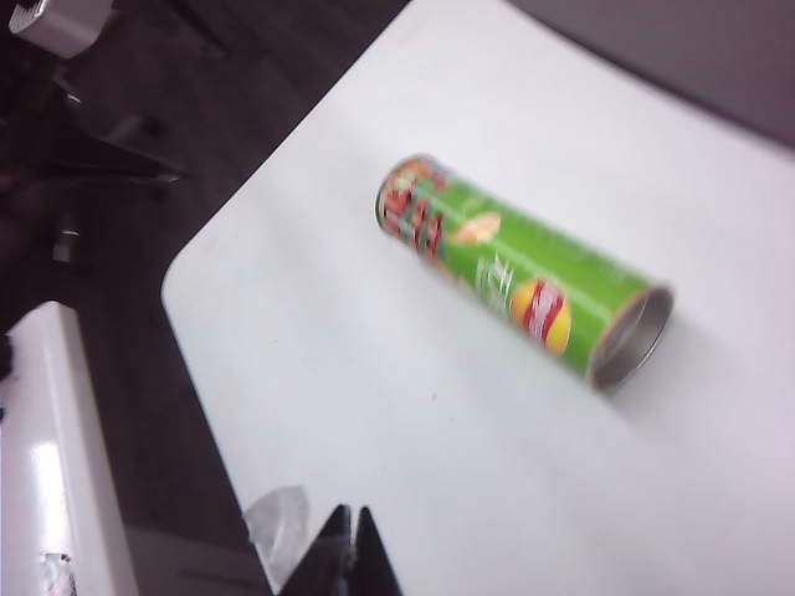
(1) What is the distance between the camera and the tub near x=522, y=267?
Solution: 331mm.
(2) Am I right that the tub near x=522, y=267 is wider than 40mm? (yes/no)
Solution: Yes.
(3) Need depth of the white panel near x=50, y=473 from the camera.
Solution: 474mm.
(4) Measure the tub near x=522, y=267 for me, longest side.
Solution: 215mm.
